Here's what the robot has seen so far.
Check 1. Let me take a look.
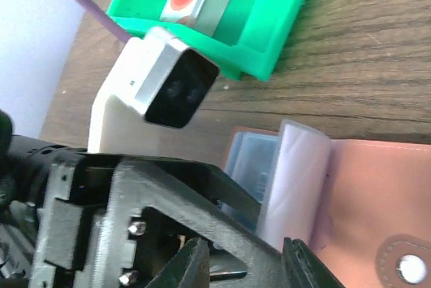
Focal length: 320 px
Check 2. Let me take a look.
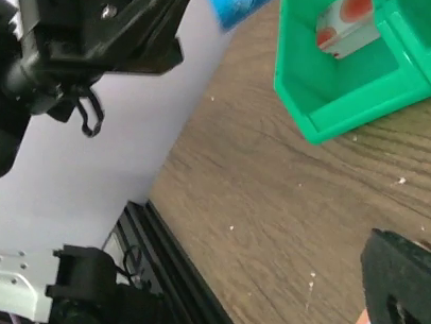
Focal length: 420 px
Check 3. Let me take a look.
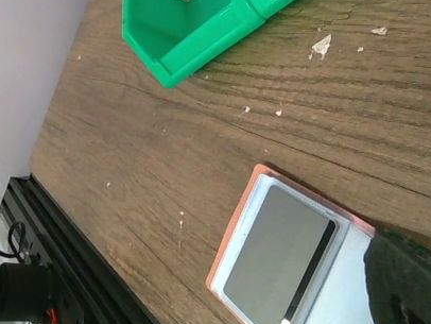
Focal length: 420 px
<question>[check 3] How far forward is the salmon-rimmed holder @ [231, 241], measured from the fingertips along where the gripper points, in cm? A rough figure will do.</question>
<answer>16</answer>
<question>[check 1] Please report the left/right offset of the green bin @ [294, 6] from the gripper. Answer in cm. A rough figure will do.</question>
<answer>right 3</answer>
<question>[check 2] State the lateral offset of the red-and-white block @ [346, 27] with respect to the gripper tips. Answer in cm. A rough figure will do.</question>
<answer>right 18</answer>
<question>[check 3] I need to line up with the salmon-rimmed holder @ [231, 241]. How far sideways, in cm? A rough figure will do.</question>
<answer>right 4</answer>
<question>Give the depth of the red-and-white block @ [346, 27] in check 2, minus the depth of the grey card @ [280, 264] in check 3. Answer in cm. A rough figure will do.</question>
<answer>16</answer>
